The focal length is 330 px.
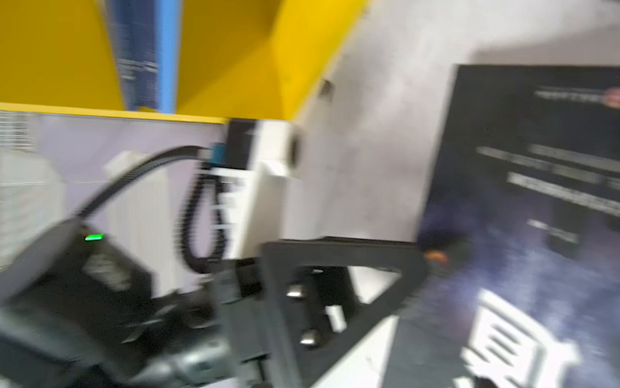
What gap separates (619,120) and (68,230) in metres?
0.25

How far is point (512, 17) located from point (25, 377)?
0.947ft

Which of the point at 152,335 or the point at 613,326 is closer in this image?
the point at 613,326

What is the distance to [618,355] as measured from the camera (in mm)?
101

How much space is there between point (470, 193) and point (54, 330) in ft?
0.68

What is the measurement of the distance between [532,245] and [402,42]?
0.16 meters

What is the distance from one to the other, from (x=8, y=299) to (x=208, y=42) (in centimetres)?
31.8

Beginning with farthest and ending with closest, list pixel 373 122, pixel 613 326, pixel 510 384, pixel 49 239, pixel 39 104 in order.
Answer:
pixel 39 104, pixel 373 122, pixel 49 239, pixel 510 384, pixel 613 326

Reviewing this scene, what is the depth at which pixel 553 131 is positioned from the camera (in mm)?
121

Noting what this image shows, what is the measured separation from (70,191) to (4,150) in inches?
5.37

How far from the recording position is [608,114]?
0.338 feet

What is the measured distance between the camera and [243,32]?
0.43 meters

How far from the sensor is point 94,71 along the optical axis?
0.36 metres

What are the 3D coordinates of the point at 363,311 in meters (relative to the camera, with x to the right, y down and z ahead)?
(0.026, 0.051, 0.150)

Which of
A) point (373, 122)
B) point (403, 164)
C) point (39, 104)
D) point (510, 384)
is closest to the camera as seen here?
point (510, 384)

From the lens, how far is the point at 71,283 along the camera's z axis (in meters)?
0.18

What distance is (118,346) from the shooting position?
0.19 meters

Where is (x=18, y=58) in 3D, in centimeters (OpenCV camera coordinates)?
(-24.5, -10.8, 34.1)

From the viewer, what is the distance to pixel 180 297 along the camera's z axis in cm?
22.1

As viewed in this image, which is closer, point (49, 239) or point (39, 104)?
point (49, 239)

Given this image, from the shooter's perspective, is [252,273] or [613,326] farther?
[252,273]

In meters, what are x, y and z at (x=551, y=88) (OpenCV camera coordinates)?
(0.099, -0.041, 0.122)

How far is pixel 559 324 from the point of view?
4.71 inches
